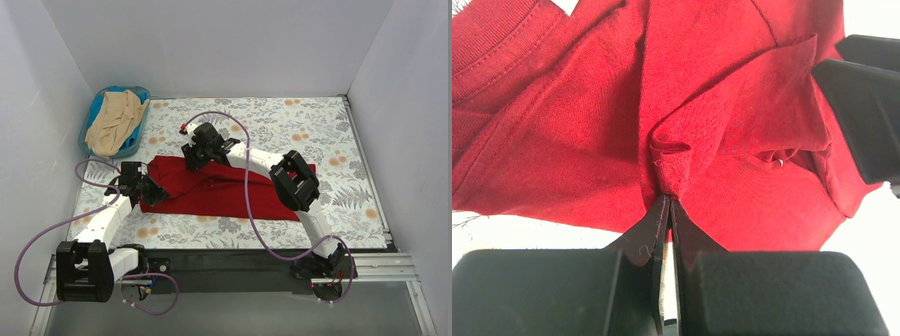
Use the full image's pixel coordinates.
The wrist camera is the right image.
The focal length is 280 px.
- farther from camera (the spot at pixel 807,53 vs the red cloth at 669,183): spot at pixel 807,53
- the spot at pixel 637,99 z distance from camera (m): 0.153
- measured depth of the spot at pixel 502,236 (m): 0.158
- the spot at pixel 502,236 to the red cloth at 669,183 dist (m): 0.105
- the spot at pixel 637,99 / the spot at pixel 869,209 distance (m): 0.733
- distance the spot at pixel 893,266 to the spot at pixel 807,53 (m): 0.729
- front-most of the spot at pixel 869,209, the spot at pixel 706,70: spot at pixel 706,70
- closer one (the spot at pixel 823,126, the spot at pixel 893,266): spot at pixel 823,126
